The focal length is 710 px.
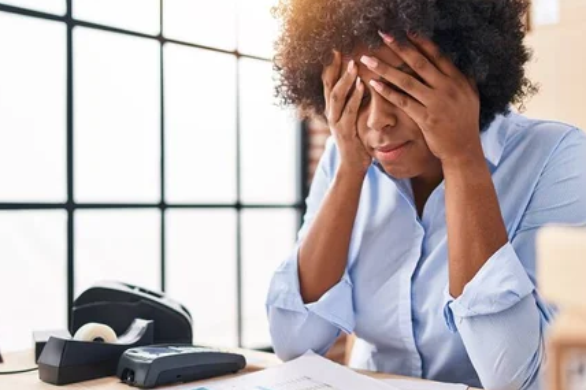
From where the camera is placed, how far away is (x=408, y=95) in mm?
1154

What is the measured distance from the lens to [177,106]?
2479mm

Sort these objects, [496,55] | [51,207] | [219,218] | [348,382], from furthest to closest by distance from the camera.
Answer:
[219,218] → [51,207] → [496,55] → [348,382]

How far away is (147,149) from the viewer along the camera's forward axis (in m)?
2.39

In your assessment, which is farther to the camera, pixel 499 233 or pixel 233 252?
pixel 233 252

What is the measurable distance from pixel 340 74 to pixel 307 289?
39 cm

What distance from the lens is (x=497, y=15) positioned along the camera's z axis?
1.25 m

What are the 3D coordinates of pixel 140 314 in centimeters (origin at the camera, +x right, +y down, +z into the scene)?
(-26, 20, 121)

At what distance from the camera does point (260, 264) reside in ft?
9.34

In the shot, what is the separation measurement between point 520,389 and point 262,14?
82.6 inches

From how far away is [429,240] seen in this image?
4.19ft

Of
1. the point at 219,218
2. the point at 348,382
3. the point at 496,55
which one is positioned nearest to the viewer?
the point at 348,382

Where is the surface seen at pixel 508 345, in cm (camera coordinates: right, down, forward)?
(31, 21, 100)

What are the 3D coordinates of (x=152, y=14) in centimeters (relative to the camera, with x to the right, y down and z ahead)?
(-48, -61, 241)

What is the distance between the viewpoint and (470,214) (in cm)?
109

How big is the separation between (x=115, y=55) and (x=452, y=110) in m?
1.44

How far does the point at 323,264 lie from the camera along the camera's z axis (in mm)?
1257

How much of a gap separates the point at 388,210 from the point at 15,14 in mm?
1287

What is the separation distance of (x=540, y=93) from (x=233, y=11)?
1.19m

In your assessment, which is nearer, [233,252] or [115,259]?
[115,259]

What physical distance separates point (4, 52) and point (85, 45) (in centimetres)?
28

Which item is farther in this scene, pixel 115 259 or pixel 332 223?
pixel 115 259

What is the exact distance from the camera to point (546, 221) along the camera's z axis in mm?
1159
